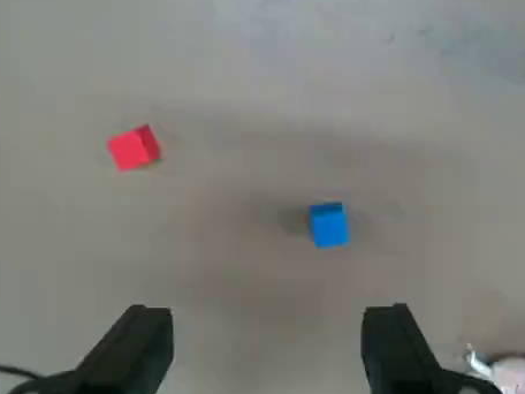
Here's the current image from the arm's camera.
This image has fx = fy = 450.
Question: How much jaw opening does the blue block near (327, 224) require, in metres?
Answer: 0.042 m

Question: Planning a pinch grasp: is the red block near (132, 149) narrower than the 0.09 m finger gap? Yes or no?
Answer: yes

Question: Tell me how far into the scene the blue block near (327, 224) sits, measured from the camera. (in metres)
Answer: 0.464 m

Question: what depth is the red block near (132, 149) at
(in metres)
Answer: 0.446 m

